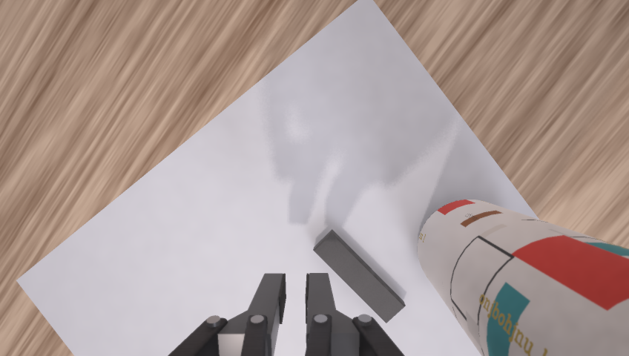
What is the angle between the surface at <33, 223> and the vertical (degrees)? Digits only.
90
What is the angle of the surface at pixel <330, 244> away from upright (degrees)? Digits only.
90
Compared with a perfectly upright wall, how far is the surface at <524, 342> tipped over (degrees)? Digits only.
0
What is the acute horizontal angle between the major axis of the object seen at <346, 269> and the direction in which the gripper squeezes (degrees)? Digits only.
46
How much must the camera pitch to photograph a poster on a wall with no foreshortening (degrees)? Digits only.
84
